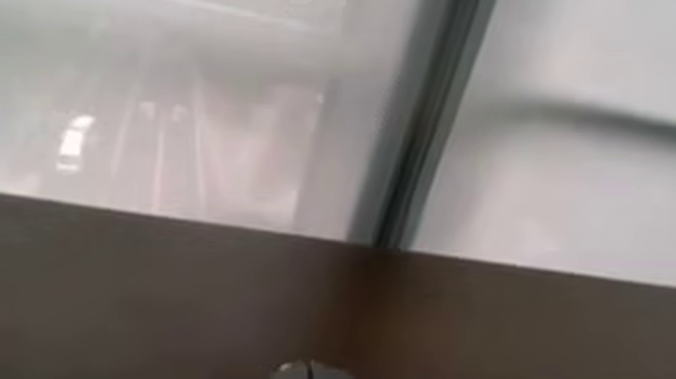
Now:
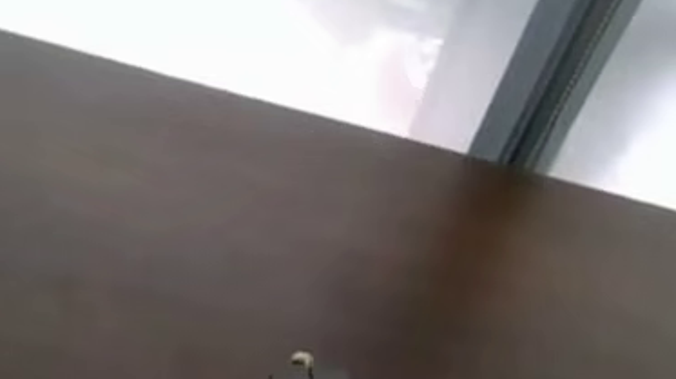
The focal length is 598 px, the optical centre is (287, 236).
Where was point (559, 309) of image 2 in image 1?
out of view
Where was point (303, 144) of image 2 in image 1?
[188, 266]
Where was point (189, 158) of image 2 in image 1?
[84, 300]
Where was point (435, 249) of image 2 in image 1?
[309, 351]
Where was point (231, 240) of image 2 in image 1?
[125, 376]
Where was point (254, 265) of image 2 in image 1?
out of view
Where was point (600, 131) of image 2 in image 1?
[460, 201]
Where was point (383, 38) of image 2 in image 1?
[257, 147]
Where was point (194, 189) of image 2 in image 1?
[90, 331]
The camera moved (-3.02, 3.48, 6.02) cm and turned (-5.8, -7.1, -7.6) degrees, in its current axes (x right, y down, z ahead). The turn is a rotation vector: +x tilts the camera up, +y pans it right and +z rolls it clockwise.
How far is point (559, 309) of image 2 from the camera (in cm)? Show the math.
Match in image 1: out of view, so can't triangulate
Depth ≈ 34.2 cm
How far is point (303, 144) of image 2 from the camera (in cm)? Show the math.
Match in image 1: (188, 266)
Lens distortion: small
Corrected for the turn = (188, 266) rotated by (5.8, 7.1, 7.6) degrees = (264, 197)
Parallax in y = 197 − 144 = 53 px
Pixels from centre = 197 − 236 = -39 px
Depth = (focal length × move down − pixels from centre × move ahead) / parallax = (598 × 3.48 − (-39) × 6.02) / 53 = (2081.04 − (-234.78)) / 53 = 2315.82 / 53 = 43.7 cm
